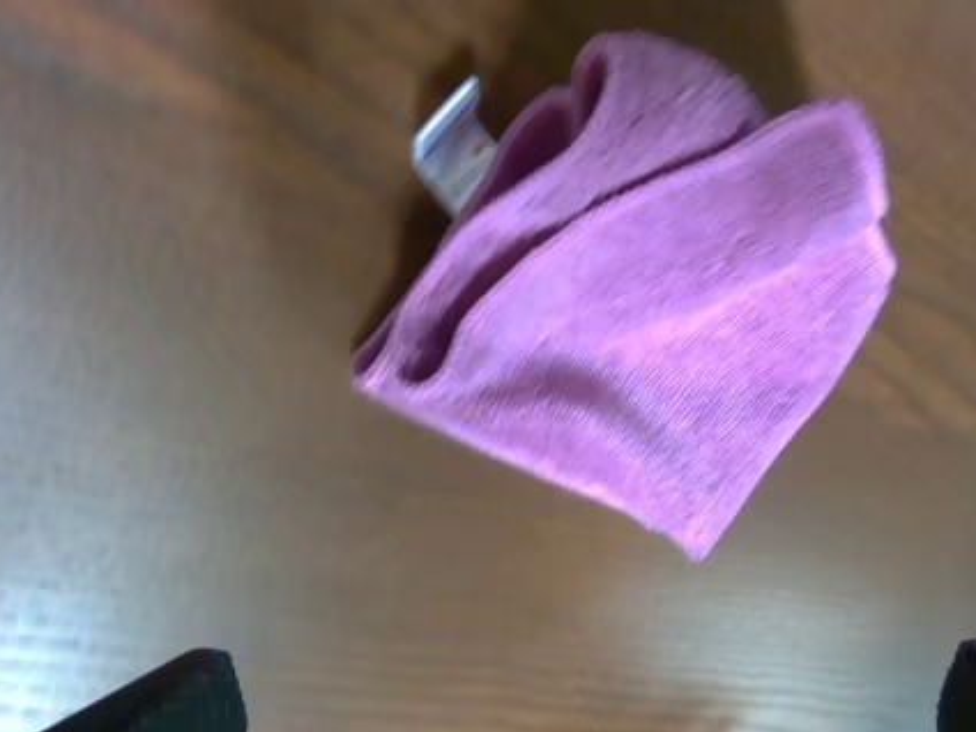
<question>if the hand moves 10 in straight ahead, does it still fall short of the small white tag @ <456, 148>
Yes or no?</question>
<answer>No</answer>
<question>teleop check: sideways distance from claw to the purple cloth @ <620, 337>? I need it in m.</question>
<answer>Right: 0.013 m</answer>
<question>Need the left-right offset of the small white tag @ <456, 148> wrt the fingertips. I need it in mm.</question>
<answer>Left: 33 mm</answer>
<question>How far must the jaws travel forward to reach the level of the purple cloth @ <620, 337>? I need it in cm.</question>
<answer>13.9 cm</answer>
